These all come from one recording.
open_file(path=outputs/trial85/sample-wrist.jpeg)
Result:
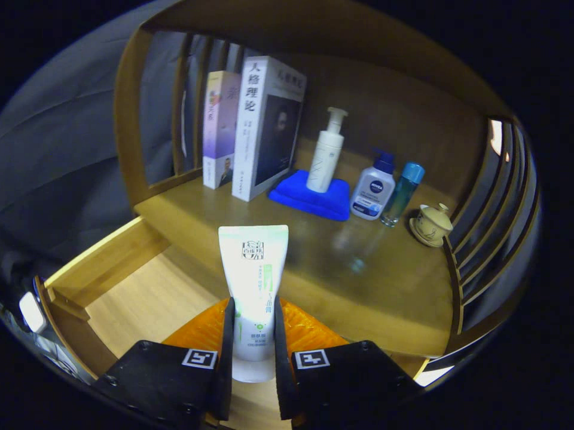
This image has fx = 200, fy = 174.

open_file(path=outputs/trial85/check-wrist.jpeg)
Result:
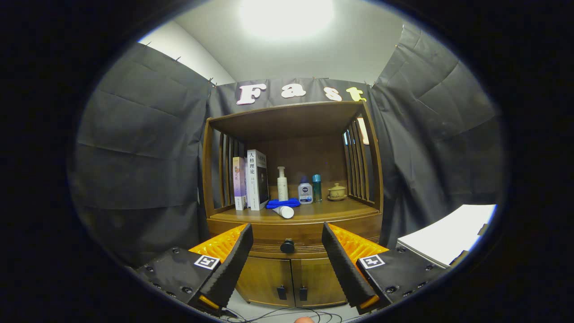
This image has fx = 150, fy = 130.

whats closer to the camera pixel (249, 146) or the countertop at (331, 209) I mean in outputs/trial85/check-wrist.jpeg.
countertop at (331, 209)
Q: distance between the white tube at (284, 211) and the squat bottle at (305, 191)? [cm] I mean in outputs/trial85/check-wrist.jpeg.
21.9
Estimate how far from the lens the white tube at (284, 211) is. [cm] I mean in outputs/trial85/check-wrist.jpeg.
40.9
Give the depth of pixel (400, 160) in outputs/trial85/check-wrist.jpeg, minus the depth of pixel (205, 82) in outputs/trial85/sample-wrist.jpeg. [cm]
69.7
